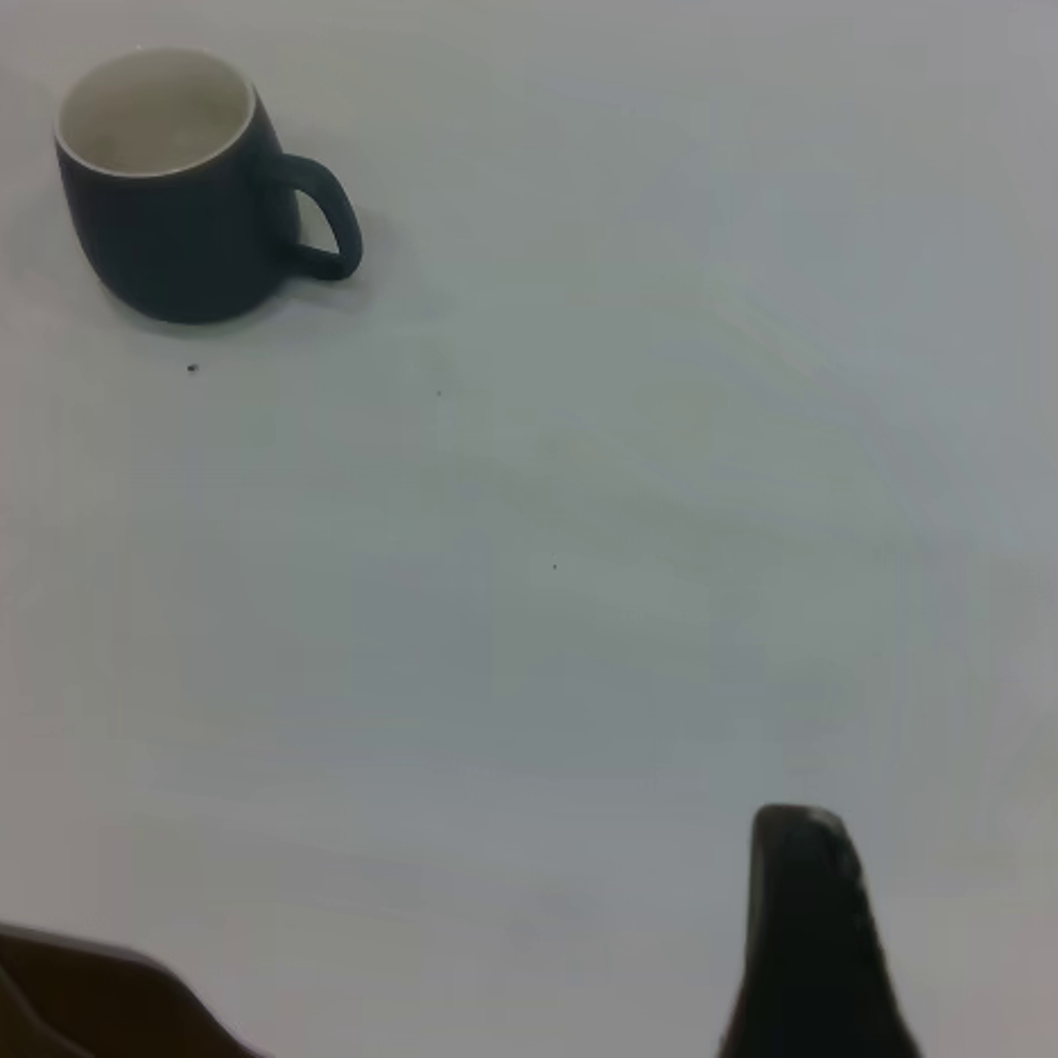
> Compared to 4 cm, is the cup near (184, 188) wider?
Yes
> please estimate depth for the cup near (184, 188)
53.8 cm
